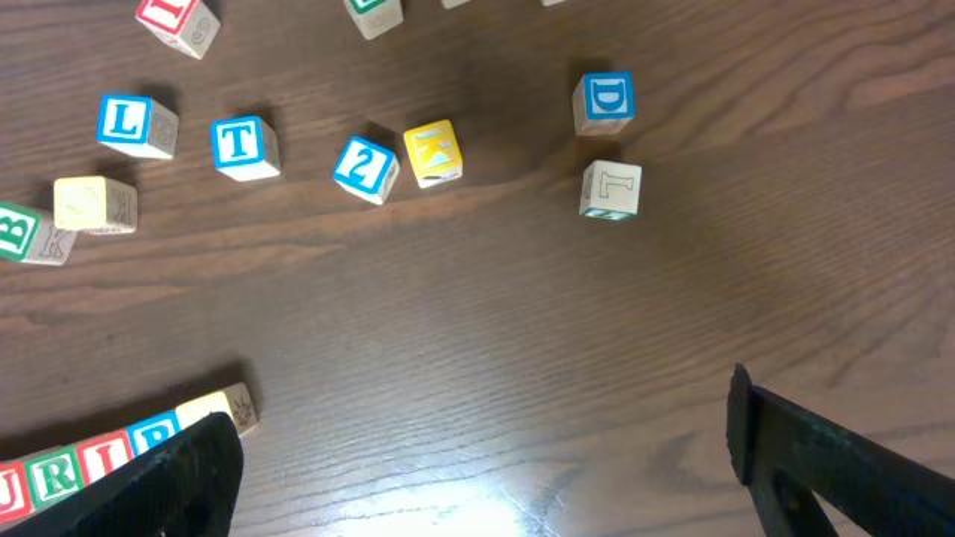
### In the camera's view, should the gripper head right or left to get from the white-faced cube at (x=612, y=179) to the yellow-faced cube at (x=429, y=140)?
Left.

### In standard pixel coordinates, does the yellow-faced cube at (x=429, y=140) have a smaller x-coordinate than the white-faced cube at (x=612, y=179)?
Yes.

